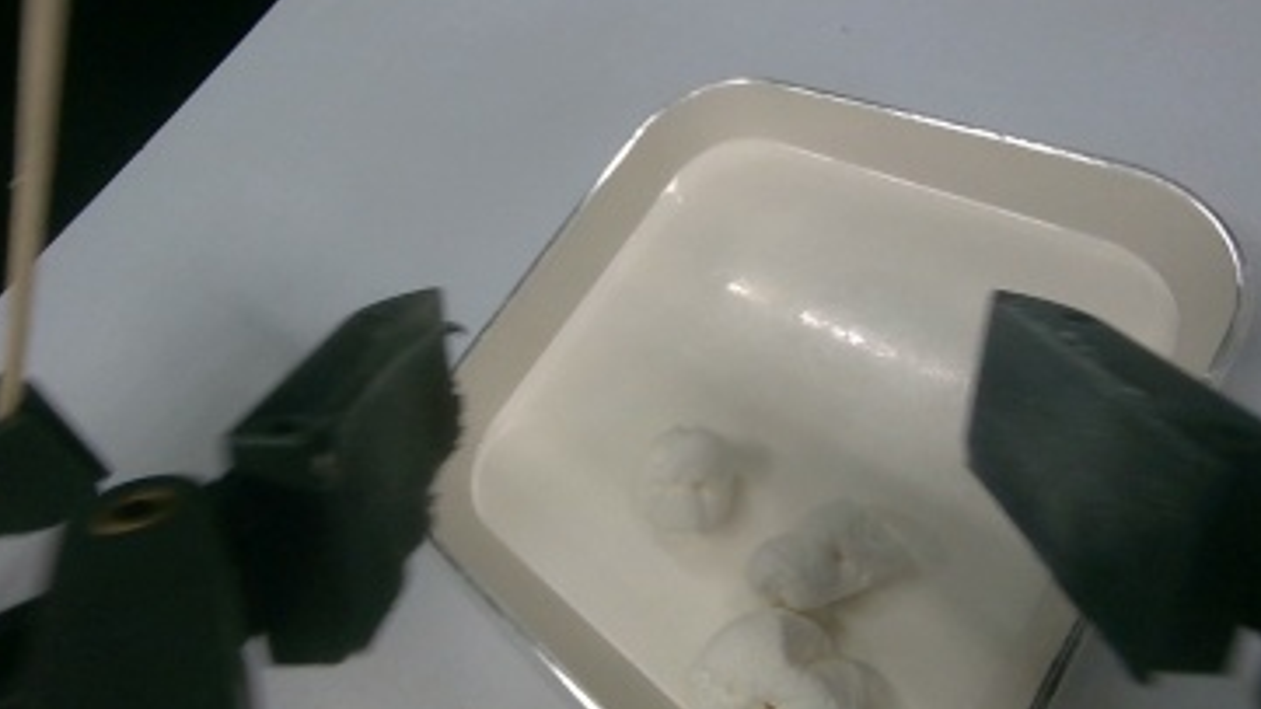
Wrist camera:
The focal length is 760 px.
> Quick question, how long is the soft white marshmallow at [840, 553] in meters? Answer in JSON.
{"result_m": 0.031}
> the soft white marshmallow at [840, 553] how wide
(Unit: meters) Answer in JSON.
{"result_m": 0.017}
> Which has the larger depth value, the shallow cream rectangular tray or the soft white marshmallow at [840, 553]? Answer in JSON.
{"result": "shallow cream rectangular tray"}
